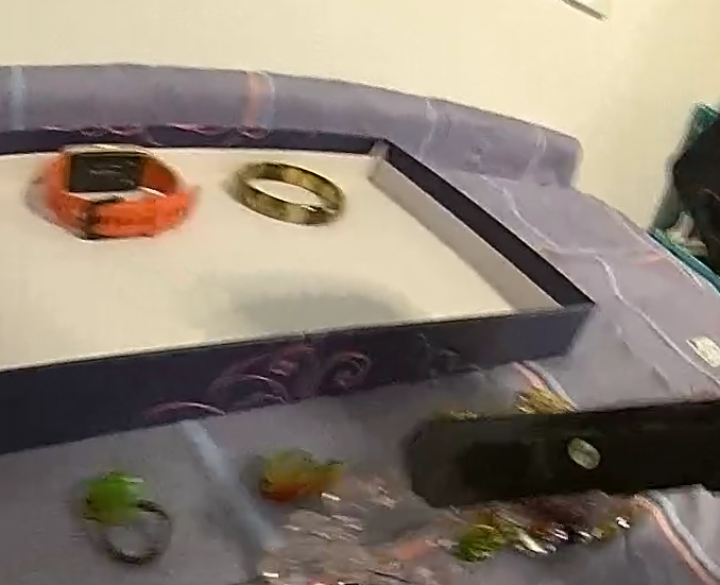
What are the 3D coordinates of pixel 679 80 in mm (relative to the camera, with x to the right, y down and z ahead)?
(468, -317, 823)

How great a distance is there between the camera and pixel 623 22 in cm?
68.8

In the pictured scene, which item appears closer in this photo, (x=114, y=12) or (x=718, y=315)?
(x=114, y=12)

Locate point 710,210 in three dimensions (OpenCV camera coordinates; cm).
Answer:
(11.8, -3.3, 19.5)

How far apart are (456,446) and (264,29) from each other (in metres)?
0.388

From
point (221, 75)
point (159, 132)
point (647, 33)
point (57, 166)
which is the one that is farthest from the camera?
point (647, 33)

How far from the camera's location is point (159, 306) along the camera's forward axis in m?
0.245

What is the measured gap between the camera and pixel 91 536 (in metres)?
0.150

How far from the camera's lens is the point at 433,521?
200 mm

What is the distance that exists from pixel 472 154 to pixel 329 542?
48.8cm

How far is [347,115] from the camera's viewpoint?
500 mm

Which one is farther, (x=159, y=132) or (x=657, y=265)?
(x=657, y=265)

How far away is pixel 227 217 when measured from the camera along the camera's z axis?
32.8cm

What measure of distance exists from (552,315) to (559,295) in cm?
4.4

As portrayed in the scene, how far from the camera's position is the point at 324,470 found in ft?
0.638

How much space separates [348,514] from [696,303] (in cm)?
41.8

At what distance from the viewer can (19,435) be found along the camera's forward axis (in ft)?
0.531

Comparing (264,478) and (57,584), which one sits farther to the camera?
(264,478)

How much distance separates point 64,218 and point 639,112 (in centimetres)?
76.7

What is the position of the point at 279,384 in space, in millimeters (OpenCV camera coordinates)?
(-27, 31, 214)

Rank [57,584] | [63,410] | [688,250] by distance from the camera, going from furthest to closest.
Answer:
[688,250], [63,410], [57,584]

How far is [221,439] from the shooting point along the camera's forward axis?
19.9cm

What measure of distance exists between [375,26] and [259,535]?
43.9cm
